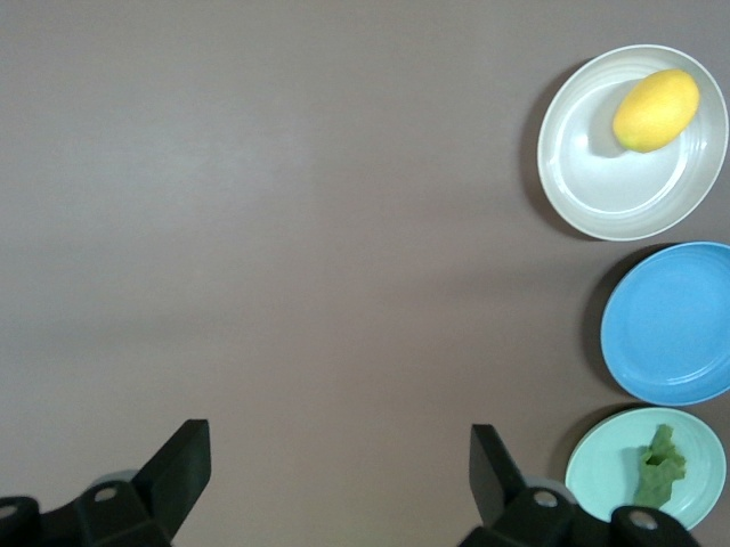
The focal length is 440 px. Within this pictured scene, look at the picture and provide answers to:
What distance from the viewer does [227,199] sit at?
0.494 m

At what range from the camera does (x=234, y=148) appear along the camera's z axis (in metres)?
0.482

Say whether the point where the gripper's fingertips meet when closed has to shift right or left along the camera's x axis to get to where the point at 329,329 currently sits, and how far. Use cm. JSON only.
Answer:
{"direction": "left", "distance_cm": 3.7}

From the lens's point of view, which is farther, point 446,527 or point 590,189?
point 446,527

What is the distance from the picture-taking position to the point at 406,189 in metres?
0.492

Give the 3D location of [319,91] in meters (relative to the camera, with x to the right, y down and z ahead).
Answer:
(-0.052, -0.199, 0.469)

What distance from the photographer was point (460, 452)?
1.858ft

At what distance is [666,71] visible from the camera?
16.40 inches

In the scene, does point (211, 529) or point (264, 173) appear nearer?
point (264, 173)

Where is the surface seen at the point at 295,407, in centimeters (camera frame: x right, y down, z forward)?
(-9.1, 16.2, 55.2)

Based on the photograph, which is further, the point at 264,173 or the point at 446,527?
the point at 446,527

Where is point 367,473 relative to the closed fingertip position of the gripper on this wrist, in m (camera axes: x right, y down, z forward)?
(0.010, 0.192, 0.409)

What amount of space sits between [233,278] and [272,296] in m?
0.049

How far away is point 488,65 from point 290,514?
0.601 metres

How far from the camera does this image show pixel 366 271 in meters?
0.513

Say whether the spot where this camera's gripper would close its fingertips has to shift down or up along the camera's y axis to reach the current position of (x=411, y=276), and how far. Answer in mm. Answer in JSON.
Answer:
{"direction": "up", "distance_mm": 65}

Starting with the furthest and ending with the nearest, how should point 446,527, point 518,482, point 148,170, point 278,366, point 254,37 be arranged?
point 446,527
point 278,366
point 148,170
point 254,37
point 518,482

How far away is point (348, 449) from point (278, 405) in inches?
4.20

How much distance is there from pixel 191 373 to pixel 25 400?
0.217 m

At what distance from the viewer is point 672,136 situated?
1.379 ft

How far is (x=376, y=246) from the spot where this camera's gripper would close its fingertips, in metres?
0.356

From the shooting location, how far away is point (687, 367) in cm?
53.3

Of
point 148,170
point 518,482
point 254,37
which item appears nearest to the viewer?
point 518,482

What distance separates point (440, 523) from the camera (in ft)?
1.937

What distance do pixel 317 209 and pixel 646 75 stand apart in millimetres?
371

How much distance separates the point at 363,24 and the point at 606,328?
435 mm

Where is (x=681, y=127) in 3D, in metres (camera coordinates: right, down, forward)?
(0.297, -0.144, 0.416)
